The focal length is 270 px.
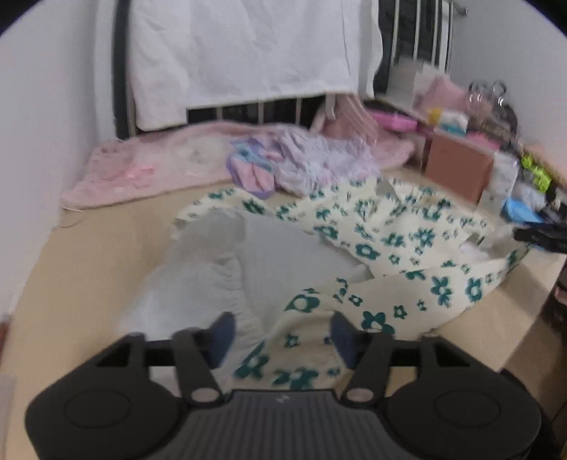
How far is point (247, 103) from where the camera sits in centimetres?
69.9

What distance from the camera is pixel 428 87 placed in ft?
2.12

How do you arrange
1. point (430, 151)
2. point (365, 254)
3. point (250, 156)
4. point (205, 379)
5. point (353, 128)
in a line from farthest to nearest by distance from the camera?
point (353, 128), point (430, 151), point (250, 156), point (365, 254), point (205, 379)

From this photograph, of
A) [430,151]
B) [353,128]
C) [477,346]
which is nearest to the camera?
[477,346]

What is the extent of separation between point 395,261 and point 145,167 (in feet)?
1.57

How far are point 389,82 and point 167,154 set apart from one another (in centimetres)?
81.6

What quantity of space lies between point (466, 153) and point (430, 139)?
0.15 m

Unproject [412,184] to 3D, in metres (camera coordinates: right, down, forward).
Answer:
(0.303, -0.168, 0.547)

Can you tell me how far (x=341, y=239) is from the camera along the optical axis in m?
0.31

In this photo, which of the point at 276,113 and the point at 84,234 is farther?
the point at 276,113

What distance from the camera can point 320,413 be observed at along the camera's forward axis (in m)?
0.05

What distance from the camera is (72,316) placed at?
0.20m

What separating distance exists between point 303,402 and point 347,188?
0.41 meters

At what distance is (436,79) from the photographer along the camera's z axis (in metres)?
0.58

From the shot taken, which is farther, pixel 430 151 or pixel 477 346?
pixel 430 151

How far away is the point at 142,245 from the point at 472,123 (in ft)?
2.70

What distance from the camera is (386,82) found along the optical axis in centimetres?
77.1

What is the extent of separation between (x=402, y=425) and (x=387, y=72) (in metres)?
1.07

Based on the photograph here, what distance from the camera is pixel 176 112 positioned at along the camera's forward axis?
1.827ft

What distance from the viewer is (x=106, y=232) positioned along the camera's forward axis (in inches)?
12.56

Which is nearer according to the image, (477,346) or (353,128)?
(477,346)

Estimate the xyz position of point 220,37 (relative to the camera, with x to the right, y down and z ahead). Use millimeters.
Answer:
(-164, -569, 493)

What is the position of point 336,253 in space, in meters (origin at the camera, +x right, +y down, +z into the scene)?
(0.060, -0.003, 0.294)
